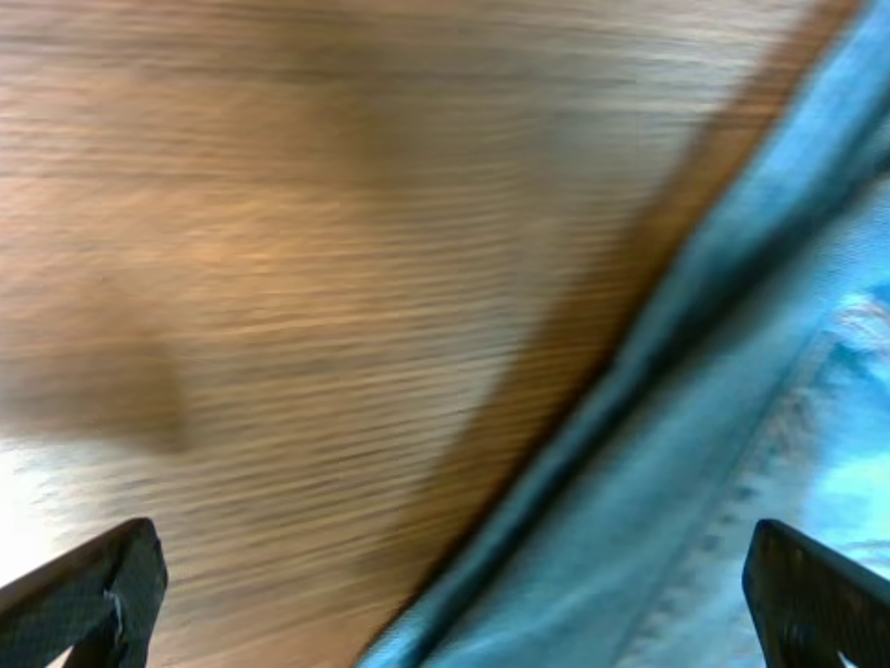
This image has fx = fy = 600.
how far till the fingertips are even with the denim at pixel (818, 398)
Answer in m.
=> 0.058
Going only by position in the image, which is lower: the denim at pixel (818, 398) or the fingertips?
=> the fingertips
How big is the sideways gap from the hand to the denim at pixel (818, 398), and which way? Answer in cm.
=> right by 9.1
